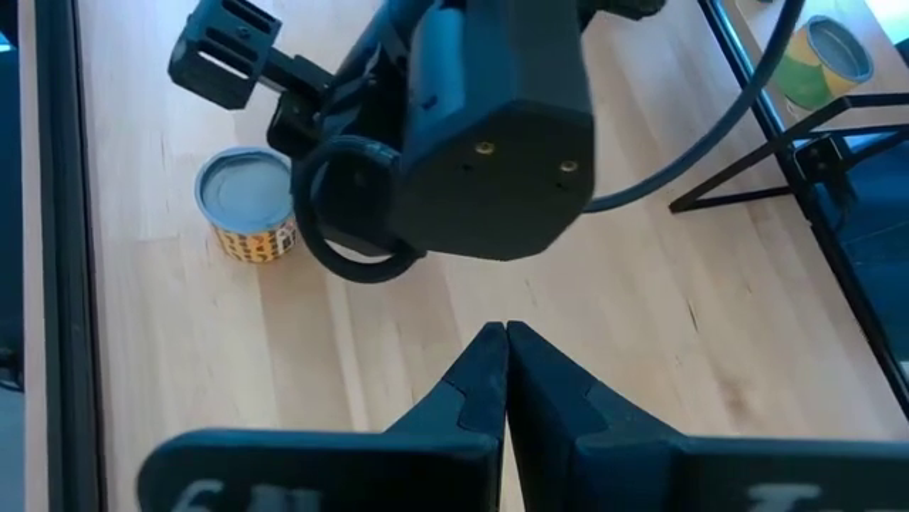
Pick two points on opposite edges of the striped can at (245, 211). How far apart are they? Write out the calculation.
True span: about 8.0 cm
Edges: (239, 149), (251, 262)
Span in the image = sqrt((251 - 239)^2 + (262 - 149)^2) = 114 px
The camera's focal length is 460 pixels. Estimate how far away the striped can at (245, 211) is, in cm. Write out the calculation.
Distance = focal length * true span / span in the image = 460 * 8.0 / 114 = 32.3 cm
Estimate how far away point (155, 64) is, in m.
0.374
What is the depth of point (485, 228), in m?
0.154
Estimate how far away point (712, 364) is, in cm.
43.6
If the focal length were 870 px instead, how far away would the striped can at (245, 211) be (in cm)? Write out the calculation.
Distance = focal length * true span / span in the image = 870 * 8.0 / 114 = 61.1 cm
